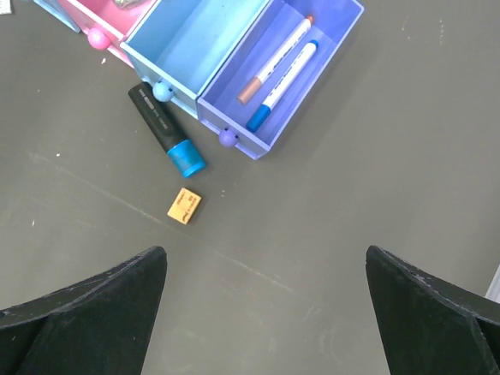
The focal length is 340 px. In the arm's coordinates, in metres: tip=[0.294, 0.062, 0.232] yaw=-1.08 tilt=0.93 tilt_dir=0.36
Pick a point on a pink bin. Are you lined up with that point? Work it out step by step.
Pink bin: pixel (101, 34)
Where the gripper would land, going straight down: (233, 235)
Offset right in the image ≈ -0.124 m
Offset up in the image ≈ 0.182 m
Image right, in the arm's axes = (cos(yaw), sin(yaw)) = (cos(-1.08), sin(-1.08)) = (0.471, -0.882)
Image up, in the arm's axes = (-sin(yaw), cos(yaw)) = (0.882, 0.471)
Move = offset right × image right + offset up × image up = -0.124 × (0.471, -0.882) + 0.182 × (0.882, 0.471) = (0.102, 0.195) m
Goal = tip + move = (0.294, 0.062) + (0.102, 0.195) = (0.396, 0.257) m
Length of the move = √(0.102² + 0.195²) = 0.220 m
Lined up (within 0.02 m)? 0.220 ≥ 0.02, so no
